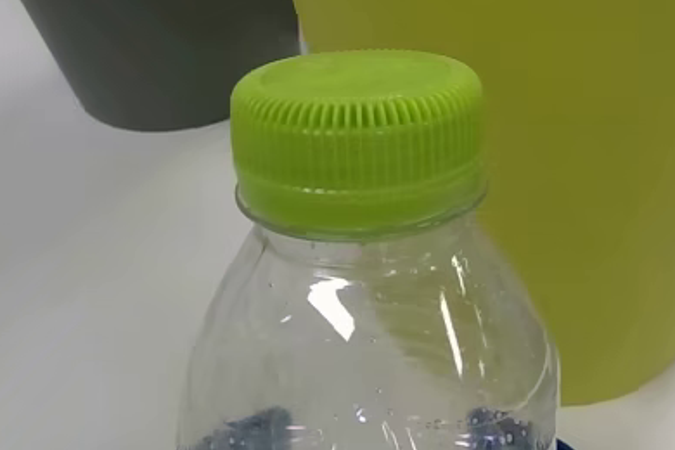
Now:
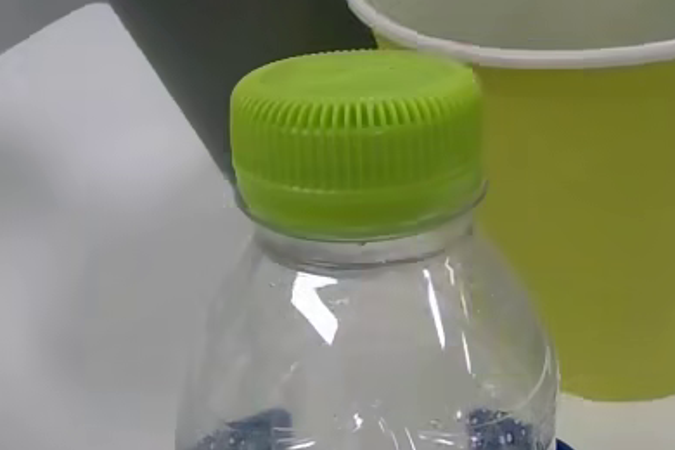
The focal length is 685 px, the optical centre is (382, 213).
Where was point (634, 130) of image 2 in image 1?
out of view
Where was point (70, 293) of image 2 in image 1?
out of view
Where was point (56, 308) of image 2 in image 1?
out of view
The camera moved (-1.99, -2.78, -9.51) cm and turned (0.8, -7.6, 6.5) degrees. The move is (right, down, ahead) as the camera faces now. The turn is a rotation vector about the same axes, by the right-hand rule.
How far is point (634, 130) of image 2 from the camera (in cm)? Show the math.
In image 1: out of view, so can't triangulate
Estimated depth: about 21.5 cm
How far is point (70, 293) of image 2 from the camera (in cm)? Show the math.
In image 1: out of view, so can't triangulate
Estimated depth: about 53.5 cm
